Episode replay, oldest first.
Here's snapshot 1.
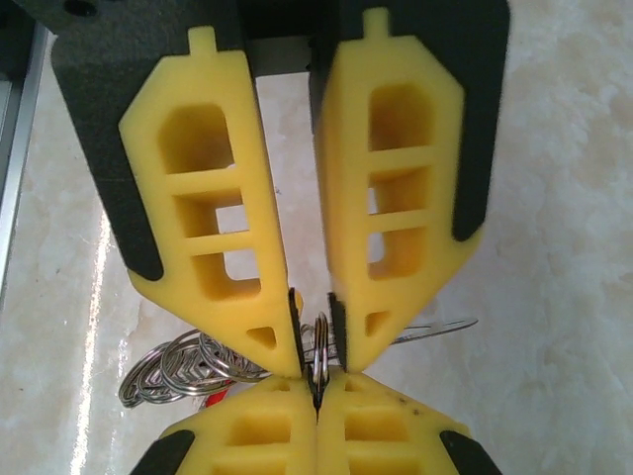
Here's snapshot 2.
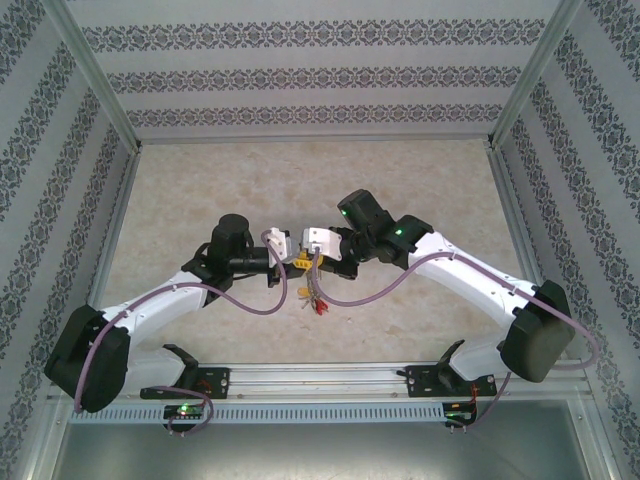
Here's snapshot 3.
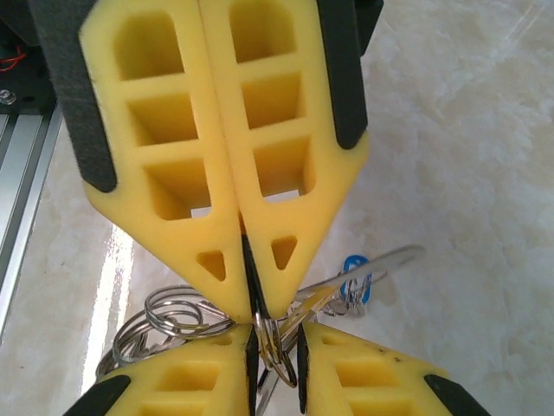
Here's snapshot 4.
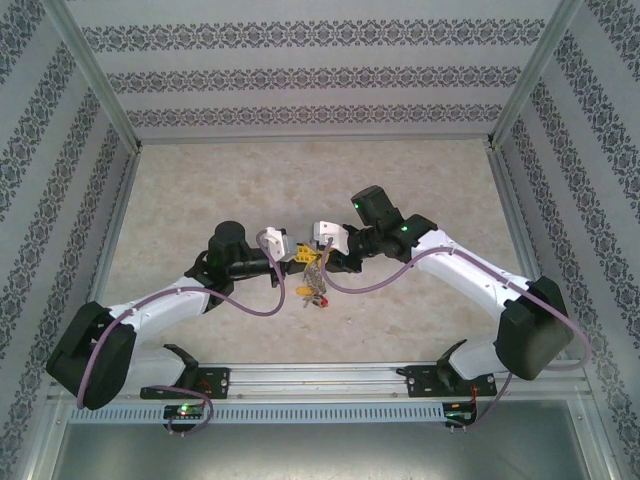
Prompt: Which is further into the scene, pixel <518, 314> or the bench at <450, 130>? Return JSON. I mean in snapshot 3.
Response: {"answer": "bench at <450, 130>"}

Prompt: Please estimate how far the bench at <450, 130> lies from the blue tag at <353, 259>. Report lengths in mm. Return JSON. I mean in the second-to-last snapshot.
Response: {"answer_mm": 173}

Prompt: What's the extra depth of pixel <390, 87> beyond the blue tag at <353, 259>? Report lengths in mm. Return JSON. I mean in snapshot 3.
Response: {"answer_mm": 79}

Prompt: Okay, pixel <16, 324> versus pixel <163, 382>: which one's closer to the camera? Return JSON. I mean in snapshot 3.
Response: {"answer": "pixel <163, 382>"}

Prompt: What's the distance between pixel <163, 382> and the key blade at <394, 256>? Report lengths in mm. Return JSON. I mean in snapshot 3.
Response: {"answer_mm": 244}

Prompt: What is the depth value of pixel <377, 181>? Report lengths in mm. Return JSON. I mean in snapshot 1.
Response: {"answer_mm": 80}

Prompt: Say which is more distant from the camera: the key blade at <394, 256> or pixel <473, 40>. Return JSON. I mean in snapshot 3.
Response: {"answer": "pixel <473, 40>"}

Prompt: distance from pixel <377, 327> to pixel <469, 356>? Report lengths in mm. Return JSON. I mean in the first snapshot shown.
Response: {"answer_mm": 232}

